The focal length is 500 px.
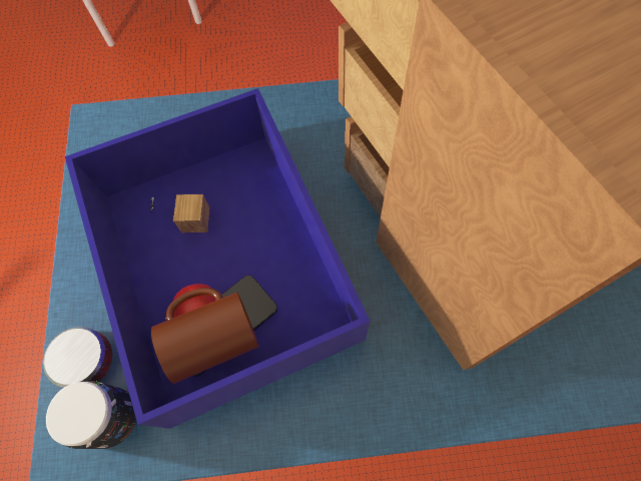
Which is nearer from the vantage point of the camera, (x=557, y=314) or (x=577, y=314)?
(x=557, y=314)

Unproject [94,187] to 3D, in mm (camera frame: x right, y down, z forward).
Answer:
(-353, -82, 790)

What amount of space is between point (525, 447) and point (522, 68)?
144.6cm

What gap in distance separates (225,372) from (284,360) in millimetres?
146

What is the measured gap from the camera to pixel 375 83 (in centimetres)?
57.0

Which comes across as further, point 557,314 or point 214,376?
point 214,376

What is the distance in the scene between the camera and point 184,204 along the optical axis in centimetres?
77.8

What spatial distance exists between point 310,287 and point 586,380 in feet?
1.380

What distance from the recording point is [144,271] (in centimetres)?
78.6

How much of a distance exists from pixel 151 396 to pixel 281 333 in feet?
0.641

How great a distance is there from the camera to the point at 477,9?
0.348 meters

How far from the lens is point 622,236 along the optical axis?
296 millimetres

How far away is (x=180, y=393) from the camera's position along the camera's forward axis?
712mm

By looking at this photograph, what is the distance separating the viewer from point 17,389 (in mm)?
1598

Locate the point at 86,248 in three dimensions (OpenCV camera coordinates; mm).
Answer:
(-374, 12, 808)

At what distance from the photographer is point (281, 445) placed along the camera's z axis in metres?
0.683

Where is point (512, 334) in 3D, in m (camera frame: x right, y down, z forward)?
(0.197, 0.096, 0.504)

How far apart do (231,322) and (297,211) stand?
10.42 inches

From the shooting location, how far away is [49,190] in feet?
6.148

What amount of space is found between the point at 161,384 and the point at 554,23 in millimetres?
644
